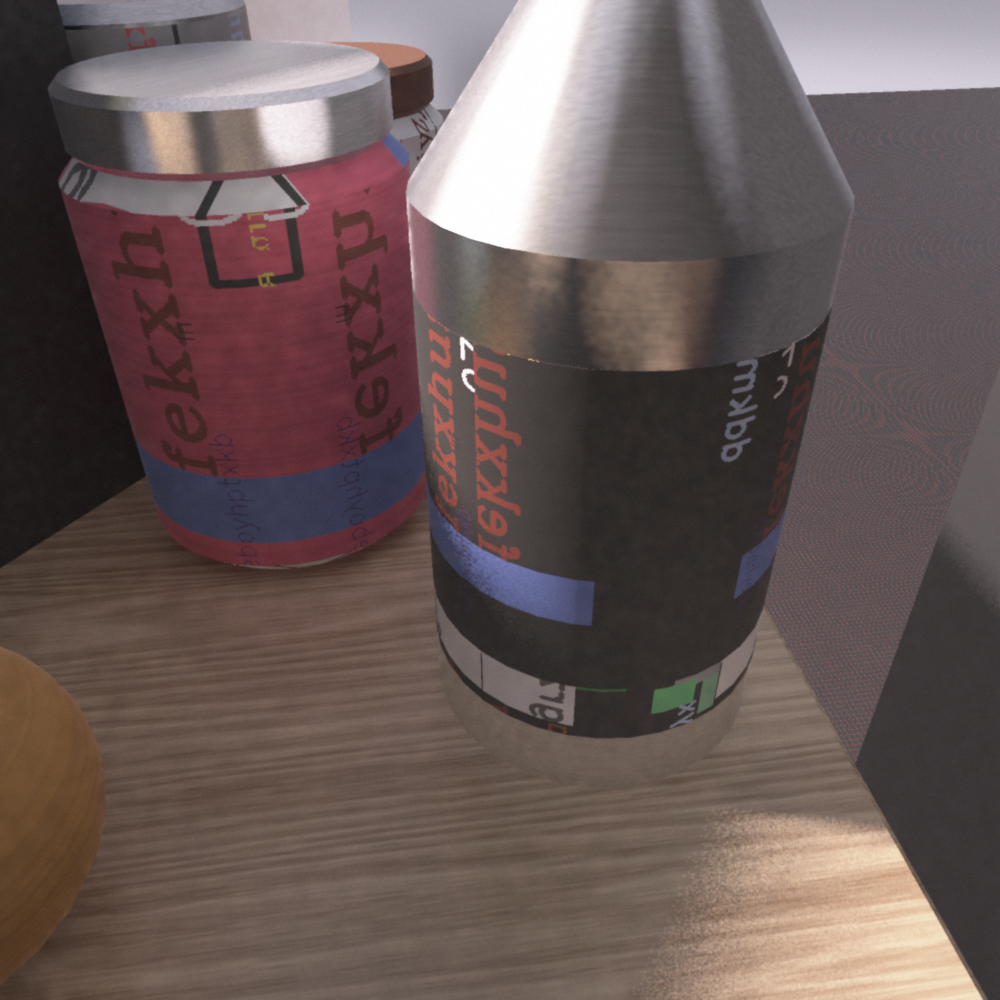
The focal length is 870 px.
distance from the jar @ <253, 288> to the spot at <796, 801> in cm? No need to be exact. Answer: 15
Check whether the distance from the camera to the jar @ <253, 288> exceeds 32 centimeters. Reply YES or NO. Answer: NO
Find the depth of the spot at <773, 253>. Use cm. No need to be exact. Answer: 11
how far the spot at <773, 253> from the spot at <259, 834>
Use cm. No need to be exact. Answer: 14
I'd like to know which is nearer the camera: the spot at <165, 57> or the spot at <746, 904>. Answer: spot at <746, 904>
How far are the spot at <165, 57> and the spot at <185, 160> from each other in cm? No need to be exact. Answer: 5
